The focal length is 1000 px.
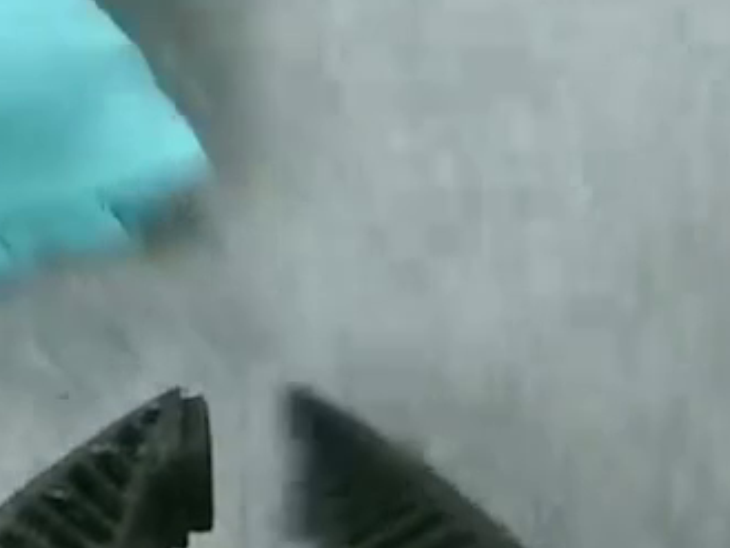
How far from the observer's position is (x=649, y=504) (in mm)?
174

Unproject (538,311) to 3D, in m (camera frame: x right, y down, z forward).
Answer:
(0.030, 0.007, 0.179)

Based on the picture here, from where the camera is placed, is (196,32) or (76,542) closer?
(76,542)

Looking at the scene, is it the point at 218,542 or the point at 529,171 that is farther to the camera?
the point at 529,171

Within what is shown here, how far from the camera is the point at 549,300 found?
0.180 meters

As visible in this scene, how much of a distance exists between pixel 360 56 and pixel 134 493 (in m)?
0.105

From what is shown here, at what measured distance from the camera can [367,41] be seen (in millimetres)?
187

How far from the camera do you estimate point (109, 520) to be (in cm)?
10.4

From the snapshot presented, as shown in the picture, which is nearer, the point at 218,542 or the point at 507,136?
the point at 218,542

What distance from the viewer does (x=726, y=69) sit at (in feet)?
0.658

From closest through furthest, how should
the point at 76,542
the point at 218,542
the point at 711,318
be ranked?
the point at 76,542 < the point at 218,542 < the point at 711,318

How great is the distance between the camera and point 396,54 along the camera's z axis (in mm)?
188

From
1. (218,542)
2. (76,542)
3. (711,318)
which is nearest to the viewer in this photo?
(76,542)

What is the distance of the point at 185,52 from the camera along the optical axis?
179mm

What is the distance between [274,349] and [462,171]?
0.048 m

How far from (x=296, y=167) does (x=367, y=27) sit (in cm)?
3.2

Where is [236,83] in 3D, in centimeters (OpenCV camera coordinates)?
(-2.3, -3.4, 18.0)

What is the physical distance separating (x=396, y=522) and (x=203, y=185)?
0.085 m

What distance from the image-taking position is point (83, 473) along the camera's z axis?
109 mm

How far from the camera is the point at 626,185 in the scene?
190 millimetres

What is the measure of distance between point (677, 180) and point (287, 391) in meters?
0.083

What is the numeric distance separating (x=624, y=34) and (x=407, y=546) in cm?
12.9

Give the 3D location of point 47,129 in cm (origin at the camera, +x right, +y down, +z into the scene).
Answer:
(-4.3, -2.0, 13.4)
